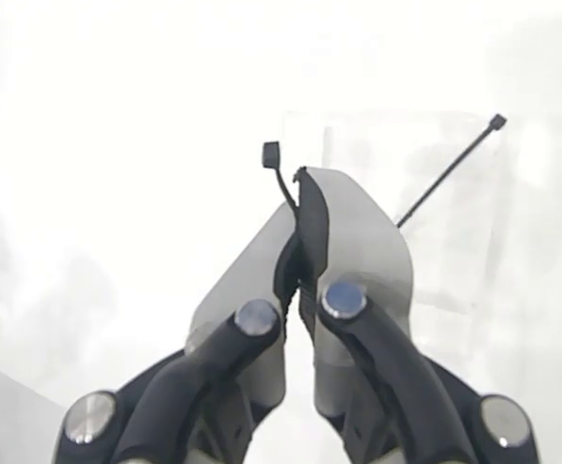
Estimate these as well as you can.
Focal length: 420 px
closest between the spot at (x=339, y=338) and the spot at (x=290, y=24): the spot at (x=339, y=338)
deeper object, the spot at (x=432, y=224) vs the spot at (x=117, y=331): the spot at (x=117, y=331)
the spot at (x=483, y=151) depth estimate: 6.9 in
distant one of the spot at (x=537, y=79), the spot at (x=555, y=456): the spot at (x=555, y=456)
